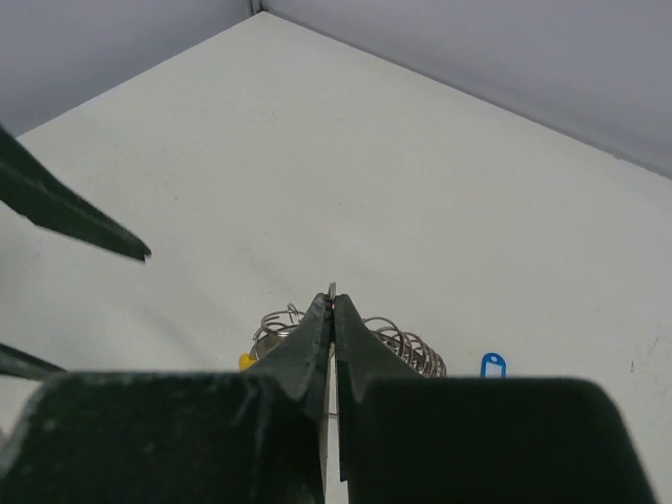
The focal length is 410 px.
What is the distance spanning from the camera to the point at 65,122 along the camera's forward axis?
0.619m

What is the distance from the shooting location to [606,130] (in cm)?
55.3

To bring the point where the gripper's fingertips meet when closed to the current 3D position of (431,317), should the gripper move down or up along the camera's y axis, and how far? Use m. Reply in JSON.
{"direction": "down", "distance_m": 0.046}

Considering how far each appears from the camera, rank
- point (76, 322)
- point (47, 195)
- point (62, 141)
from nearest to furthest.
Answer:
point (47, 195), point (76, 322), point (62, 141)

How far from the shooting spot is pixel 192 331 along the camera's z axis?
1.346 feet

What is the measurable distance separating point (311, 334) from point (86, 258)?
46.0cm

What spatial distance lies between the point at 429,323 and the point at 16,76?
70.2 centimetres

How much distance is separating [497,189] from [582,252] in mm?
123

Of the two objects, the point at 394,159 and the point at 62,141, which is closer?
the point at 394,159

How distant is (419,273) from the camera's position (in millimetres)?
443

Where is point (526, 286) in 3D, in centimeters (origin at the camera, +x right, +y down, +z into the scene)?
(20.0, 3.3, 43.1)

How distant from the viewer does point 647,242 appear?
46.0 centimetres

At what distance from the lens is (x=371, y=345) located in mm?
96

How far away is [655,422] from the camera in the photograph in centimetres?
34.9

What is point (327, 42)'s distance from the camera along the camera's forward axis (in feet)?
2.411

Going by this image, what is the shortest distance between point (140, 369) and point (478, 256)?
0.368 metres

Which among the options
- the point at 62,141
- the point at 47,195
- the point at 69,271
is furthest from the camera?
the point at 62,141

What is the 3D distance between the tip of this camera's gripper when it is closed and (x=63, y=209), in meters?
0.112

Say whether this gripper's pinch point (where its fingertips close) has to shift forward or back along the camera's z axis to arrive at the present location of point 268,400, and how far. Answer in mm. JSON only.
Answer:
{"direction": "back", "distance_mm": 116}

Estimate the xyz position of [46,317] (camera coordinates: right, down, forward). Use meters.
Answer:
(-0.304, 0.066, 0.423)

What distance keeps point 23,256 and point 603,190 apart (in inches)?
27.72

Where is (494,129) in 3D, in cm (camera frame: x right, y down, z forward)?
(22.4, -17.9, 58.1)

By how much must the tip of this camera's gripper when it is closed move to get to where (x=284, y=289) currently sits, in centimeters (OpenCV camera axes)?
(-5.6, 1.9, 28.7)

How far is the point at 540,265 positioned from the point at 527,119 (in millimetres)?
282

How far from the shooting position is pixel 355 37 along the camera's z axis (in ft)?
2.406

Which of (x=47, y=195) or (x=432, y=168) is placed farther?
(x=432, y=168)

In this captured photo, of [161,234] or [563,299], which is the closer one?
[563,299]
